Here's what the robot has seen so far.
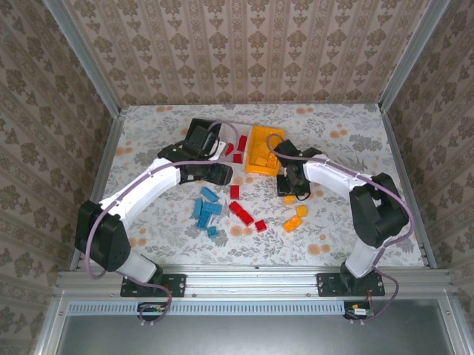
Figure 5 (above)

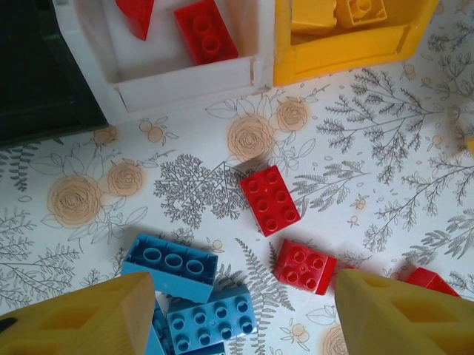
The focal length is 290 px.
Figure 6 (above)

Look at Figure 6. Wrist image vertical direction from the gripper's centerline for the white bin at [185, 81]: up
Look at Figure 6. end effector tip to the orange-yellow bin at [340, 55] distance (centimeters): 18.7
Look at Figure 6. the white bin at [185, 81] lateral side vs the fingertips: left
